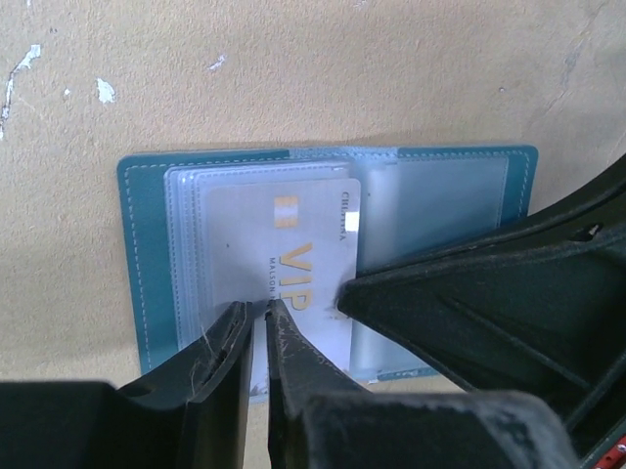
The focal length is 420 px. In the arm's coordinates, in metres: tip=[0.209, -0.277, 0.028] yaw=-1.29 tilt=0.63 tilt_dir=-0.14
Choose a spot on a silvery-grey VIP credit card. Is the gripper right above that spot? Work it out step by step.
Silvery-grey VIP credit card: pixel (281, 225)
Spot straight below the gripper: (247, 290)
Error right in the image: about 0.011 m
Error up in the image: about 0.028 m
Image right, in the arm's axes = (cos(yaw), sin(yaw)) = (cos(-1.29), sin(-1.29)) = (0.277, -0.961)
Image up, in the arm's axes = (-sin(yaw), cos(yaw)) = (0.961, 0.277)
Move = error right * image right + error up * image up = 0.011 * (0.277, -0.961) + 0.028 * (0.961, 0.277) = (0.030, -0.003) m
Target = tip + move = (0.209, -0.277) + (0.030, -0.003) = (0.239, -0.280) m
Length of the move = sqrt(0.030^2 + (-0.003)^2) = 0.030 m
Lined up (within 0.02 m)? 0.030 >= 0.02, so no
